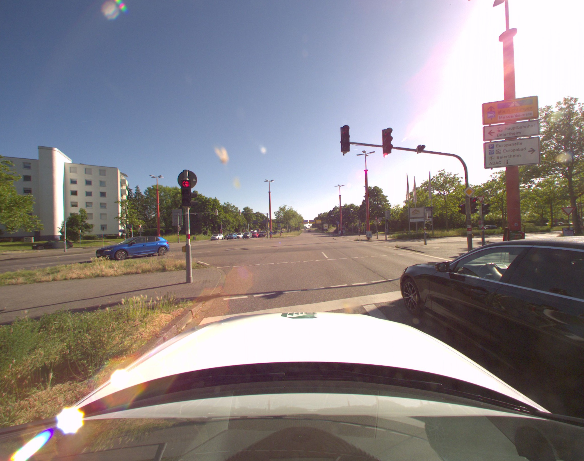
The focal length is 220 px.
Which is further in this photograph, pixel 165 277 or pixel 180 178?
pixel 165 277

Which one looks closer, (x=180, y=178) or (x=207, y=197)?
(x=180, y=178)

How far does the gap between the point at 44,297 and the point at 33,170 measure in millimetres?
70250

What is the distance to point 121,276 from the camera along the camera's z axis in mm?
8379

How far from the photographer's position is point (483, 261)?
297 centimetres

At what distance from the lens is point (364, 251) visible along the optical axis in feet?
51.3

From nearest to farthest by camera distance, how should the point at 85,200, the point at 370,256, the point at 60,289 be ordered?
the point at 60,289 < the point at 370,256 < the point at 85,200

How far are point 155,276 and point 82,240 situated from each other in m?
59.9

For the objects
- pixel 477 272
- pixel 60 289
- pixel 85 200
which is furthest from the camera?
pixel 85 200

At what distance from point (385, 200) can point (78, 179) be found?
79760mm

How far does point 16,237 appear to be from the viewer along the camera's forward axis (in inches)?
1885

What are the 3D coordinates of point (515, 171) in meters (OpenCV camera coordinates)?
(27.11, -7.09, 27.04)

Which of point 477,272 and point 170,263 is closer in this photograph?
point 477,272

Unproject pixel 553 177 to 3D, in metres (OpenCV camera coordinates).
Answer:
(30.85, -6.13, 26.15)

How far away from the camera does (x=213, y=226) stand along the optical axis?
78118 millimetres

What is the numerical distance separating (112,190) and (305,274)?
69157 millimetres

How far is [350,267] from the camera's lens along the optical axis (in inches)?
356

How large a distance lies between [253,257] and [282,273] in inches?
215

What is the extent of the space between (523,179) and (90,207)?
84.7 metres

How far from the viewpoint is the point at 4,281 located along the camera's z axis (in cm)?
772

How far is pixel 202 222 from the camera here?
6259 cm

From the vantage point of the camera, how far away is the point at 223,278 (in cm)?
759

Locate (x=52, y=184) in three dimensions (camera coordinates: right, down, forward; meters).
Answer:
(-53.60, -9.81, 48.06)
